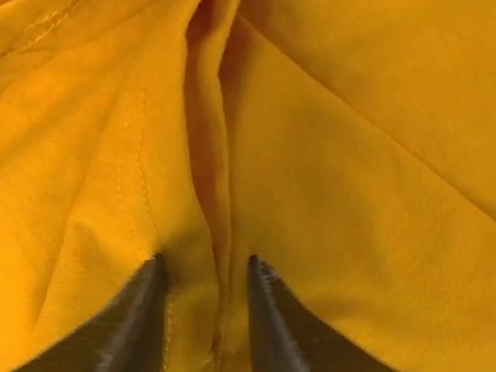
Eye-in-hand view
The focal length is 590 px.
distance from fingertips to the mustard cloth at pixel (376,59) = 6.6 centimetres
